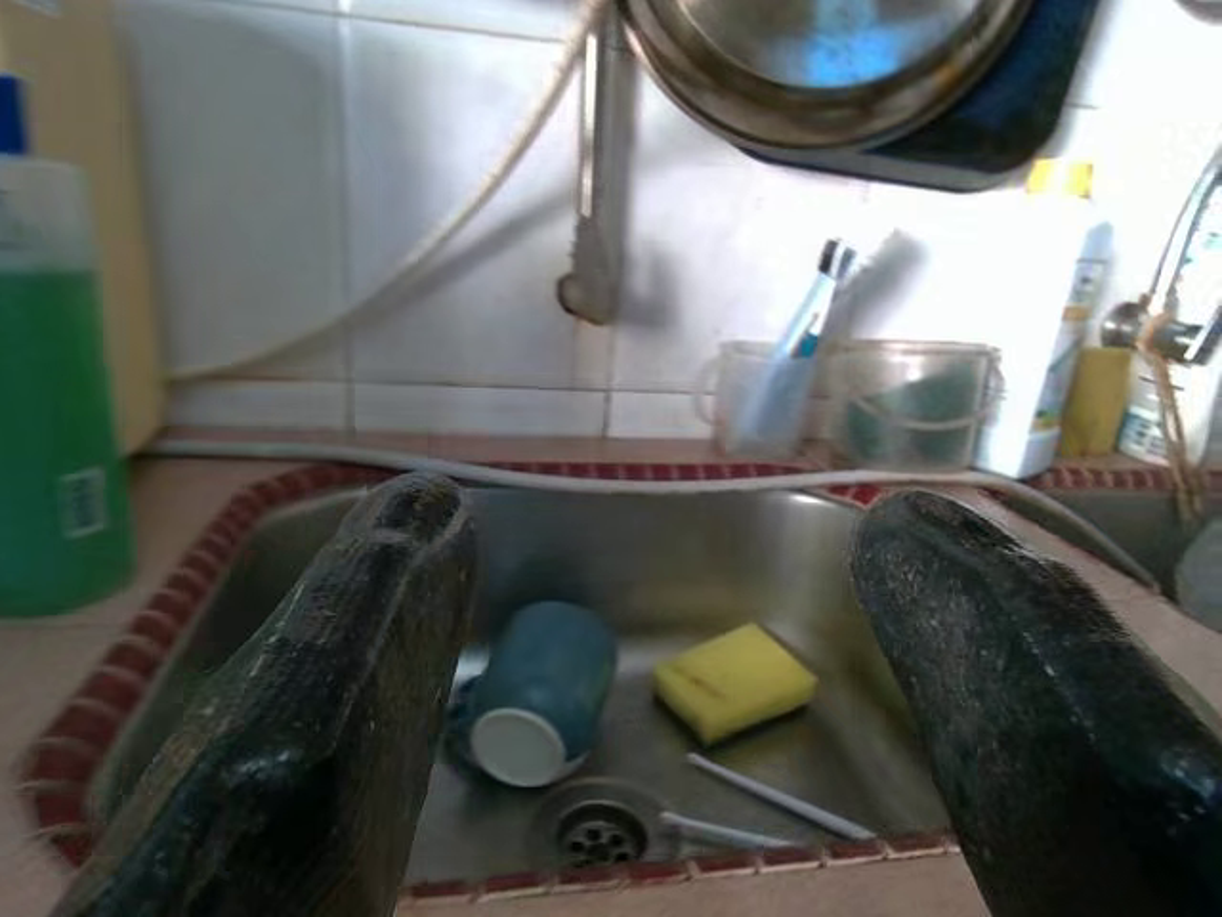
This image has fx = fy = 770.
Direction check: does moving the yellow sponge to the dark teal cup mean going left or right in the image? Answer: left
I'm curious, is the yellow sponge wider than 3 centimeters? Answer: yes
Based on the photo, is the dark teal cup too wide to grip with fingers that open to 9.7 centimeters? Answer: no
